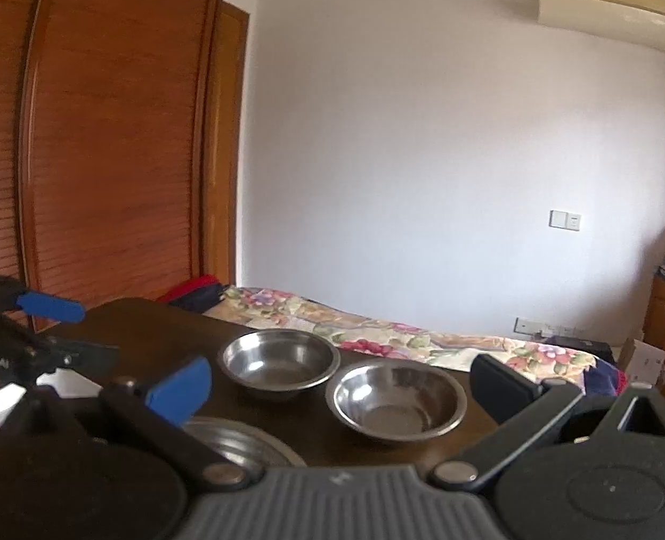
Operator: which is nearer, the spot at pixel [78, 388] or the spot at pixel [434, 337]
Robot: spot at pixel [78, 388]
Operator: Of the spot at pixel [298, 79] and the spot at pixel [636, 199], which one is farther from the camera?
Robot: spot at pixel [298, 79]
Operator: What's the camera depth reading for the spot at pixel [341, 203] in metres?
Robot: 2.18
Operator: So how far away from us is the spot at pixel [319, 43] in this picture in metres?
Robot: 2.01
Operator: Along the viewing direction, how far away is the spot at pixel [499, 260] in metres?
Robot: 1.89
